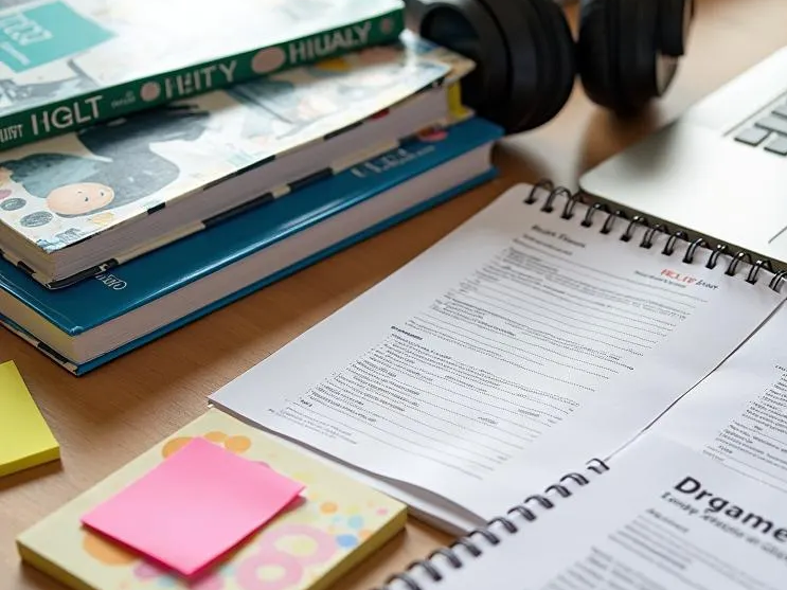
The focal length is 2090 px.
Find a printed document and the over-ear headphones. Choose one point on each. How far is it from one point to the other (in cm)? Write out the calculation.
Printed document: at (502, 354), depth ≈ 107.7 cm
Over-ear headphones: at (532, 23), depth ≈ 118.8 cm
Gap across the image ≈ 19.0 cm
Depth gap = 118.8 - 107.7 = 11.1 cm
Straight-line distance = √(gap across the image² + depth gap²) = √(19.0² + 11.1²) = 22.0 cm
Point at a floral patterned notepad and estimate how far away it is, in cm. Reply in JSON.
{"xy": [242, 573], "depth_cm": 94.2}
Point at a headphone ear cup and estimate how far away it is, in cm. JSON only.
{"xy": [503, 37], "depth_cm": 119.0}
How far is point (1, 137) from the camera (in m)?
1.108
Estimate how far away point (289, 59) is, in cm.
119.5
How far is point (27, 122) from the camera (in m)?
1.113
